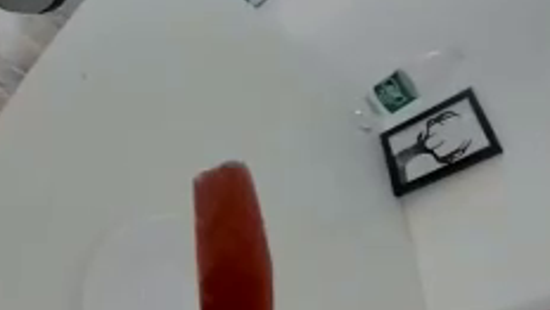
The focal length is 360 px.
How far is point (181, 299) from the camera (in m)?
0.27
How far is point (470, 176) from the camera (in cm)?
54.0
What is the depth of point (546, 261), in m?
0.39
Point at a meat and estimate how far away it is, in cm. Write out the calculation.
Location: (231, 249)
Edges: (200, 282), (271, 276)
Size in the image = √((271 − 200)² + (282 − 276)²) = 71 px
Physical size ≈ 2.0 cm
Distance from the camera = focal length × physical size ÷ size in the image = 360 × 2.0 ÷ 71 = 10.1 cm
